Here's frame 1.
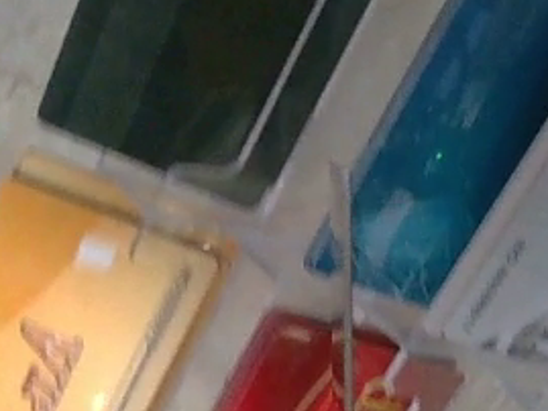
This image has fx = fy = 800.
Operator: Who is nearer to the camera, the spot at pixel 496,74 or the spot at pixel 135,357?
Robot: the spot at pixel 496,74
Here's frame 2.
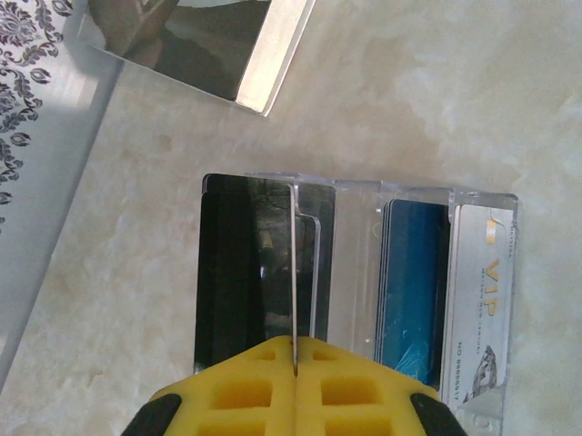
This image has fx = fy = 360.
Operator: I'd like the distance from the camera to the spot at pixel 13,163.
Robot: 317 millimetres
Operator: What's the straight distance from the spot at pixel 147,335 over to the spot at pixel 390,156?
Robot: 239 millimetres
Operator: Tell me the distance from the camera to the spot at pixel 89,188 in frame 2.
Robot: 335 millimetres
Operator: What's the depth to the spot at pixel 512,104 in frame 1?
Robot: 166 millimetres
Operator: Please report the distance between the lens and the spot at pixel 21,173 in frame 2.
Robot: 326 millimetres
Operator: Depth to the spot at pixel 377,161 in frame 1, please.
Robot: 168 millimetres
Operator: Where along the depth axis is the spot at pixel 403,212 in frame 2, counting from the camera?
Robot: 139 millimetres
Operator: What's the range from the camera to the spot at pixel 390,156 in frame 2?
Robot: 208 millimetres
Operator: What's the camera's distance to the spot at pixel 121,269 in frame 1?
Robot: 199 millimetres
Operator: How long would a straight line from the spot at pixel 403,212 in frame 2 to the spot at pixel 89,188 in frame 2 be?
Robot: 306 millimetres
